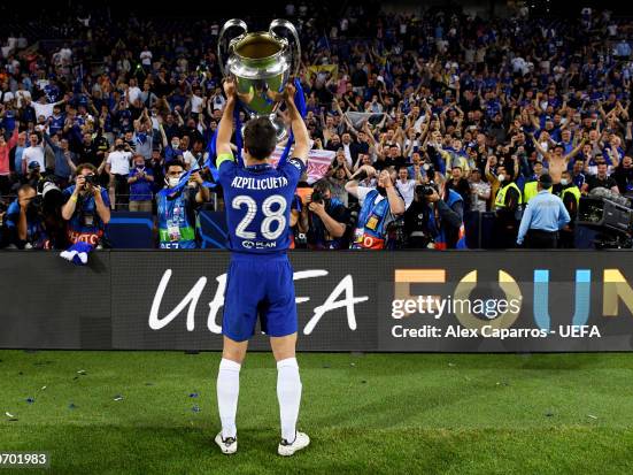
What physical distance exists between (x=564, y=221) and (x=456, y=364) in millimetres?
3003

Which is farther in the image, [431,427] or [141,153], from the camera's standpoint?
[141,153]

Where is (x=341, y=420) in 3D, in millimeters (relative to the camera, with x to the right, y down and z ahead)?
(188, 1355, 5415)

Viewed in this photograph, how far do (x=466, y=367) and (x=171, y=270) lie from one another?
3.03m

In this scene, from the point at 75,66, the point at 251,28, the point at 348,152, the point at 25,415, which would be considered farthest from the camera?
the point at 251,28

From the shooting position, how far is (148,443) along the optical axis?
15.9 feet

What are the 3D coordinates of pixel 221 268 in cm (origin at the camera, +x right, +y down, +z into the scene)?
(-94, 31, 719)

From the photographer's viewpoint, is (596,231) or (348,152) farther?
(348,152)

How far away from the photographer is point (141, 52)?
21.3 metres

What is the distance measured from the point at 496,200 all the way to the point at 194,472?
25.8 feet

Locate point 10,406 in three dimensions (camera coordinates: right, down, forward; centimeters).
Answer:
(-241, 133, 574)

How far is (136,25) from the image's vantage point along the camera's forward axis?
79.3ft

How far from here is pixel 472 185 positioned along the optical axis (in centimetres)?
1212

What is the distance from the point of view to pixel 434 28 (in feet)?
79.1

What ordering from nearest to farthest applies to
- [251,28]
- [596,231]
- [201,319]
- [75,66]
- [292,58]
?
[292,58] < [201,319] < [596,231] < [75,66] < [251,28]

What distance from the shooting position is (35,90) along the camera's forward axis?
18.0 meters

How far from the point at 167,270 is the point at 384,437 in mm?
3138

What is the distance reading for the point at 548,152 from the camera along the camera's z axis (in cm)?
1246

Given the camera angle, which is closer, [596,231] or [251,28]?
[596,231]

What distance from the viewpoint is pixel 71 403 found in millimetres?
5824

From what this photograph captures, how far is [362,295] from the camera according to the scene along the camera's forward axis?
7216 millimetres

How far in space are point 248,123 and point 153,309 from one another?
3.16 meters

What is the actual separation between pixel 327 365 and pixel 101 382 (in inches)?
83.2
